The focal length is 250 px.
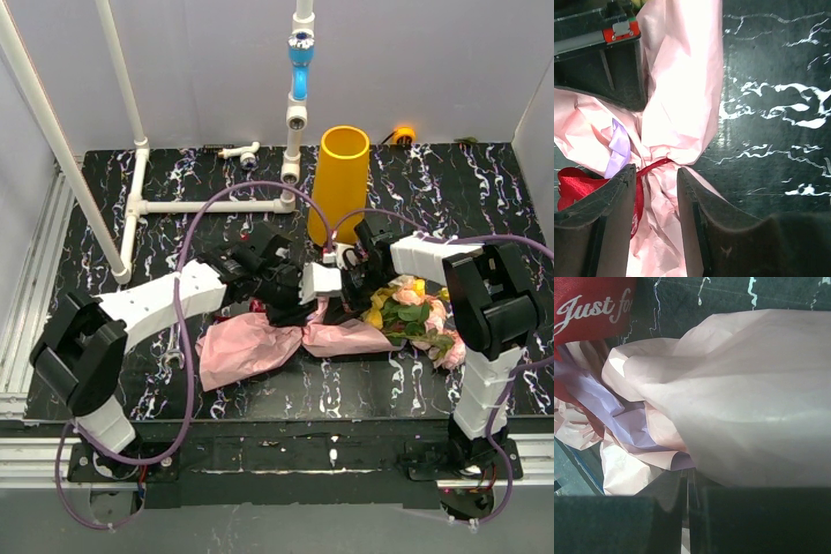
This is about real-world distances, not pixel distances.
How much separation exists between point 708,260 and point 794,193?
210 millimetres

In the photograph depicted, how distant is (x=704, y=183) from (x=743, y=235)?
181 millimetres

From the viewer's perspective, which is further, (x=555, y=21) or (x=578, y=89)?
(x=578, y=89)

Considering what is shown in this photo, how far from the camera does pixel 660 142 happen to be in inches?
7.47

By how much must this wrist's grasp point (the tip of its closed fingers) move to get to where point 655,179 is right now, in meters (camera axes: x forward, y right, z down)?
(0.045, -0.006, 0.013)

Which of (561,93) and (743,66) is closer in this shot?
(561,93)

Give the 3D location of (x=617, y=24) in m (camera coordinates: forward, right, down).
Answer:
(0.128, -0.040, -0.061)

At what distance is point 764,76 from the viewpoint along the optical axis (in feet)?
0.782

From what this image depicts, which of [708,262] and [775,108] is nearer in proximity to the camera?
[708,262]

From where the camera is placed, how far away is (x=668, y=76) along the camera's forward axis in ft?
0.592

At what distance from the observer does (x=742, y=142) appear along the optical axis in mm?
239

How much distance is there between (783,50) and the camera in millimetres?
239

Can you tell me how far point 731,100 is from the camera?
23.6cm

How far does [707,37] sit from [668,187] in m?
0.114

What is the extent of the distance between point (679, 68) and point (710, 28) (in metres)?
0.035

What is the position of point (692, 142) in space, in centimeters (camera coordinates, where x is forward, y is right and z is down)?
(19.2, -0.1, 0.3)

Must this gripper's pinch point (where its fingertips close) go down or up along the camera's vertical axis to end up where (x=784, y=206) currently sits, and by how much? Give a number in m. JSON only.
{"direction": "down", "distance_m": 0.046}

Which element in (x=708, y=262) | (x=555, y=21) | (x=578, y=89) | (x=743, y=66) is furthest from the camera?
(x=743, y=66)

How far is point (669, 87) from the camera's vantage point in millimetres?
182

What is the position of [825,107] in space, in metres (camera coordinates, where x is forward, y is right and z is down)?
(0.248, 0.122, -0.029)

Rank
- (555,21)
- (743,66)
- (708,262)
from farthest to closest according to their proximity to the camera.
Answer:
1. (743,66)
2. (555,21)
3. (708,262)

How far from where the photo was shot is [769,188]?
0.805ft

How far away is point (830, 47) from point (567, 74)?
9.01 inches

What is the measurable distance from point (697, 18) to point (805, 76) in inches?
4.85

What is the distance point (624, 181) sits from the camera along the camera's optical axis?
0.360ft

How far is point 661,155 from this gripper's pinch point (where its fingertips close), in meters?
0.049

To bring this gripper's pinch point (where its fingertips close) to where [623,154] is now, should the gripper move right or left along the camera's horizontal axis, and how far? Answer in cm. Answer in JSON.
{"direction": "left", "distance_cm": 3.2}
